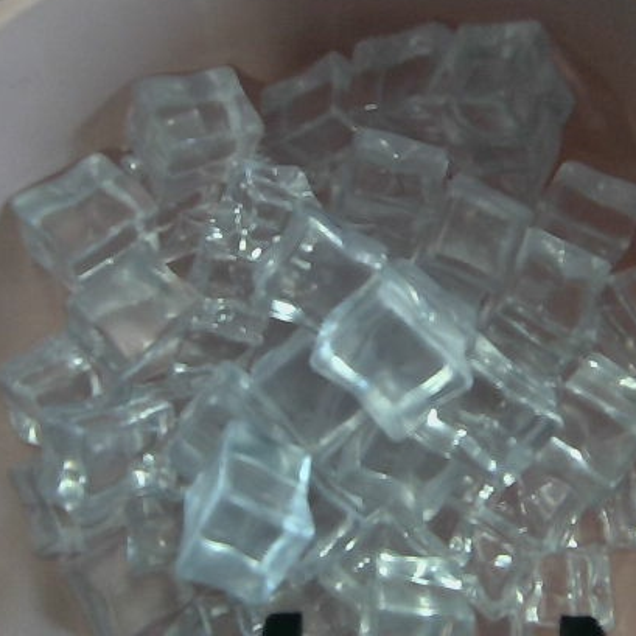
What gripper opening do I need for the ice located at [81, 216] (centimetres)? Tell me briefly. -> Edge to edge, the ice located at [81, 216] spans 2.9 centimetres.
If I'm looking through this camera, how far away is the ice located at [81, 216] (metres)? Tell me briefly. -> Looking through the camera, the ice located at [81, 216] is about 0.164 metres away.
